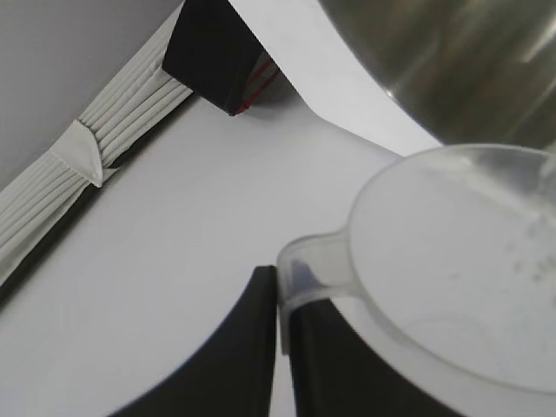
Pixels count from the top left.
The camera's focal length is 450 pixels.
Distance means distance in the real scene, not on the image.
How far is the spot at pixel (237,362) located from the spot at pixel (307,301)? Use a full sentence.

Taking depth into account, the spot at pixel (237,362) and the spot at pixel (307,301) are 2.7 cm apart.

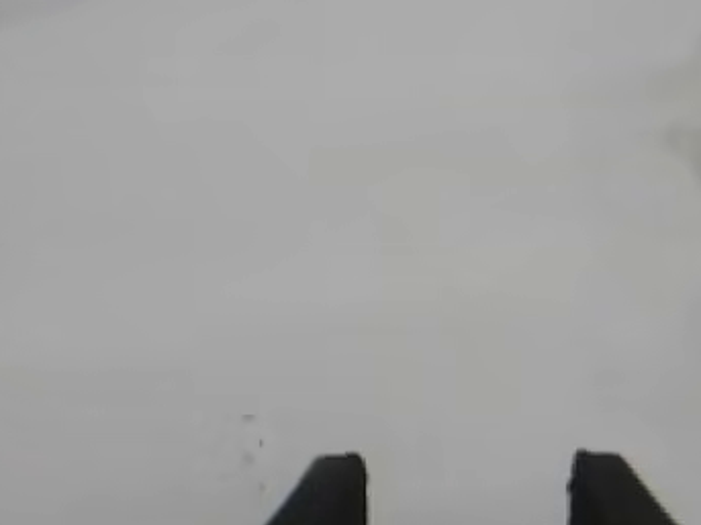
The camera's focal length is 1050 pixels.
How far is the spot at pixel (679,94) located from the spot at pixel (221,481)? Use a full sentence.

Taking depth into account, the spot at pixel (679,94) and the spot at pixel (221,481) are 23.1 cm apart.

